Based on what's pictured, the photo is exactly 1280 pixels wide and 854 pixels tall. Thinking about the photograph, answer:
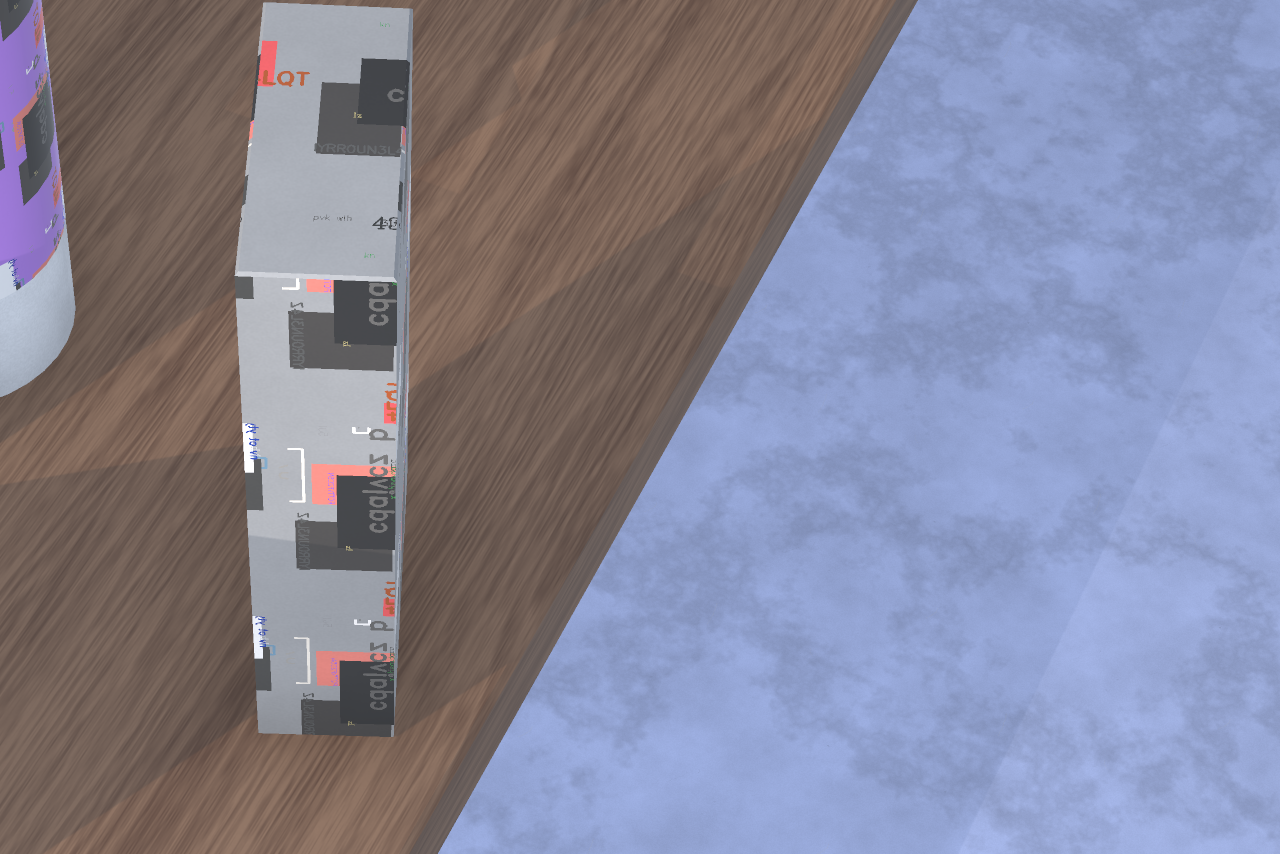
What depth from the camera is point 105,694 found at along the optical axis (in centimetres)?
82.5

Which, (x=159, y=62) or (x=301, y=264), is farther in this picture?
(x=159, y=62)

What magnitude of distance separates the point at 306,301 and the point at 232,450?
0.203m

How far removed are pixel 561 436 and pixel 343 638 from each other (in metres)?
0.131

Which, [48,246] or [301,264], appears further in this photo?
[48,246]

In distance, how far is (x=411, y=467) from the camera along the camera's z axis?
88.3 cm

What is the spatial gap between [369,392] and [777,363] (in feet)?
4.805

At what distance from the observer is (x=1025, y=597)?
2046 mm

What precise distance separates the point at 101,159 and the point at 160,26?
0.063 m

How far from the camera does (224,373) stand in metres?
0.901

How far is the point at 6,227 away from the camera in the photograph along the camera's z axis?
0.843 metres

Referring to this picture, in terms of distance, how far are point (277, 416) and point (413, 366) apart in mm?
191

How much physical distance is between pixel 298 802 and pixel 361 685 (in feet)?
0.118

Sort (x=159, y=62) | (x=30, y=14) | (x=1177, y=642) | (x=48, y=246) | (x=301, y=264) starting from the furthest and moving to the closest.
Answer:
(x=1177, y=642), (x=159, y=62), (x=48, y=246), (x=30, y=14), (x=301, y=264)

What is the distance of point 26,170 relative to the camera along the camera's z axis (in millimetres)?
837

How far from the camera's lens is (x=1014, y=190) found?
2295mm

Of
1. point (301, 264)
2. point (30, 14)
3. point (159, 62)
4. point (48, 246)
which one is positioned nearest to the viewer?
point (301, 264)

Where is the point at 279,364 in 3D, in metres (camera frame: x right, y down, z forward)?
(-0.083, -0.014, 0.704)

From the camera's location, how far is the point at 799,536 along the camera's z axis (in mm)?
2067

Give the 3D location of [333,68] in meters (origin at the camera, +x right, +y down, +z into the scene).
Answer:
(-0.073, -0.085, 0.725)

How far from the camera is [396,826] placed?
804mm

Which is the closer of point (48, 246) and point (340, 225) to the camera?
point (340, 225)

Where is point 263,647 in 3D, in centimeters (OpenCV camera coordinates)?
(-9.8, 5.7, 78.9)
